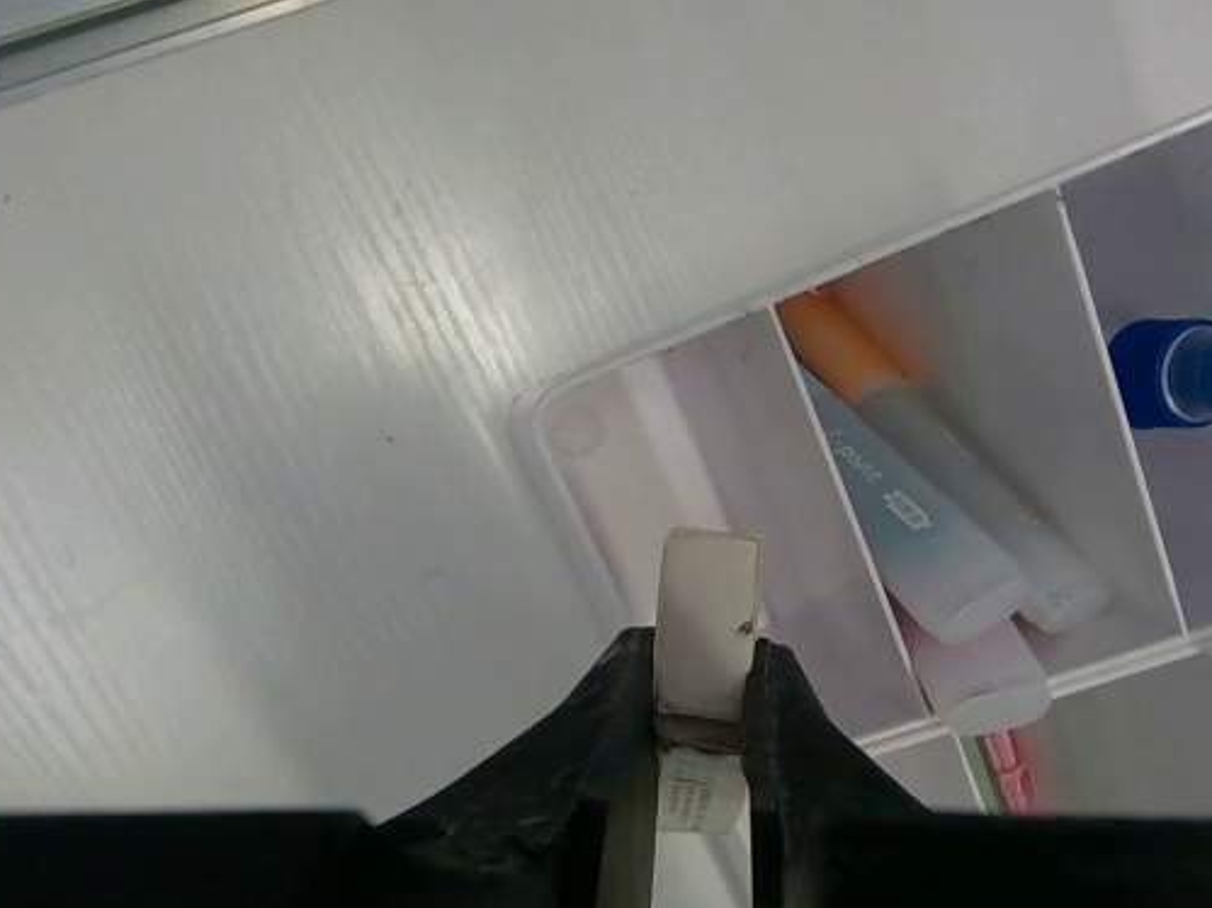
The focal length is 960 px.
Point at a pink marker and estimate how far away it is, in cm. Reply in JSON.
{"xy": [989, 671], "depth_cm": 18.8}
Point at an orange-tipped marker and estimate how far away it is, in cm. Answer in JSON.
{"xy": [846, 362], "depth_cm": 23.9}
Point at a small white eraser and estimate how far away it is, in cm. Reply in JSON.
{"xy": [705, 605], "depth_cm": 13.2}
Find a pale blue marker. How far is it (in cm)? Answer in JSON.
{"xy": [904, 525], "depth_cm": 19.5}
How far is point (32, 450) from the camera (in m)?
0.219
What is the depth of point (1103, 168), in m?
0.170
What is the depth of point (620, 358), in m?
0.251
